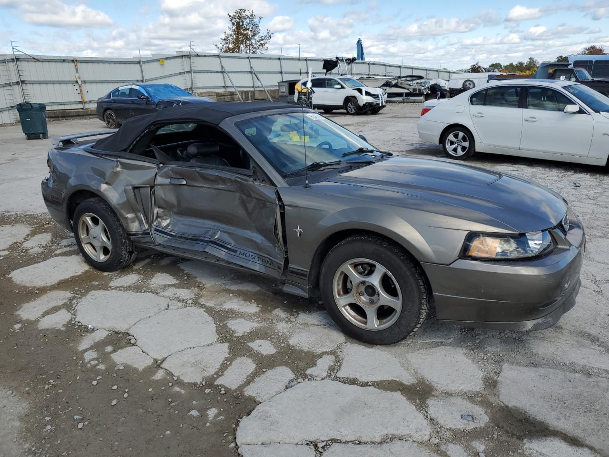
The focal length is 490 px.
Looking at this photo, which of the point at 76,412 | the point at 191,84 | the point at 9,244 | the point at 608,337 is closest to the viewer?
the point at 76,412

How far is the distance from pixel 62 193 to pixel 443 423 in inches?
150

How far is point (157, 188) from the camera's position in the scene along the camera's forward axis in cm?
398

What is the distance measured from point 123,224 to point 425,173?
252 cm

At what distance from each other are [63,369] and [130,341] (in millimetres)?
433

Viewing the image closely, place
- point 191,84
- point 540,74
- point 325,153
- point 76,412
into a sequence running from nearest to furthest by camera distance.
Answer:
point 76,412, point 325,153, point 540,74, point 191,84

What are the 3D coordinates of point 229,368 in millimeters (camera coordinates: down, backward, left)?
(838, -2916, 451)

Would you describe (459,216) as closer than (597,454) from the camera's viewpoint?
No

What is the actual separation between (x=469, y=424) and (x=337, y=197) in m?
1.47

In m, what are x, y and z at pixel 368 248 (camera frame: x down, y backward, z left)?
(0.12, -2.88, -0.38)

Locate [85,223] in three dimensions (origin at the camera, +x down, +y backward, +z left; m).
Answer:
(-0.05, -4.44, 1.99)

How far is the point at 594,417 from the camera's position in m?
2.38

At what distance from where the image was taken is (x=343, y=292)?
3146 millimetres

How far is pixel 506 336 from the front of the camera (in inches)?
125

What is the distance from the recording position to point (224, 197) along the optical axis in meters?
3.61

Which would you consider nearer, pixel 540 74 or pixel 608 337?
pixel 608 337

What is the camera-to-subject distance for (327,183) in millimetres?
3234

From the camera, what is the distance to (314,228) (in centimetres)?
311

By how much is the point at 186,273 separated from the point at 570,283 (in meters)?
3.02

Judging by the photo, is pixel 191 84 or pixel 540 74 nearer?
pixel 540 74

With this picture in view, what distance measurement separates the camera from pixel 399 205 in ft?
9.39

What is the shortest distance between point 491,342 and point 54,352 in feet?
9.28

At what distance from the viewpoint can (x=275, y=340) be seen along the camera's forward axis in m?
3.21
